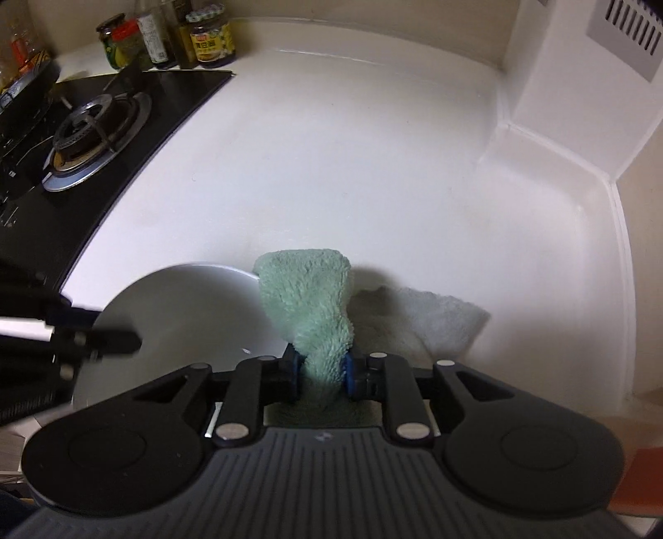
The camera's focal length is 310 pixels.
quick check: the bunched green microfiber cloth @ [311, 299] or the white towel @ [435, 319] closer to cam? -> That's the bunched green microfiber cloth.
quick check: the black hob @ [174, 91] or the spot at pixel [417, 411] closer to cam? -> That's the spot at pixel [417, 411].
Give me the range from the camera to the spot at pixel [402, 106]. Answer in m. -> Looks like 0.33 meters.
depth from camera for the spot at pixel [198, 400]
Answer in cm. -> It's roughly 7 centimeters from the lens.
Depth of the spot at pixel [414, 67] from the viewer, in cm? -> Depth: 38 centimeters.
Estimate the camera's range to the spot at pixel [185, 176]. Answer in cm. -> The spot at pixel [185, 176] sits about 29 centimeters away.
